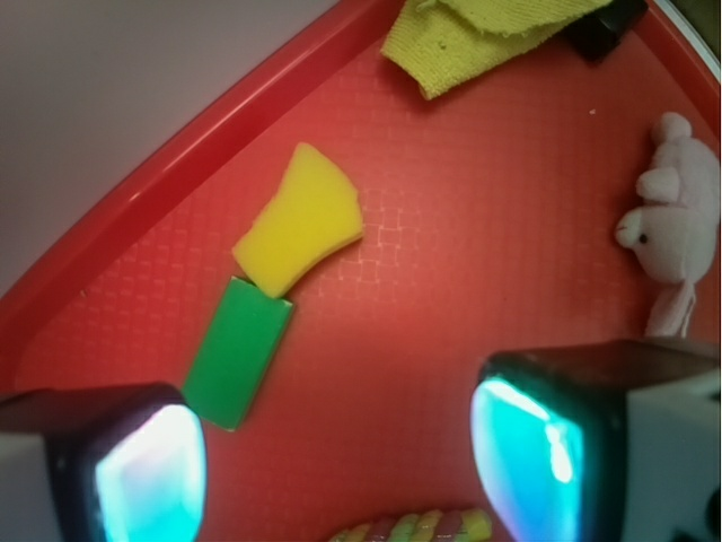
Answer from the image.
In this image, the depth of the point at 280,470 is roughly 166 mm.
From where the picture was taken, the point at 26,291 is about 161 mm away.
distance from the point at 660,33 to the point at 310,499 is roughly 289 mm
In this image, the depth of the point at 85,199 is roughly 171 mm.
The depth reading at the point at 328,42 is 162 mm.
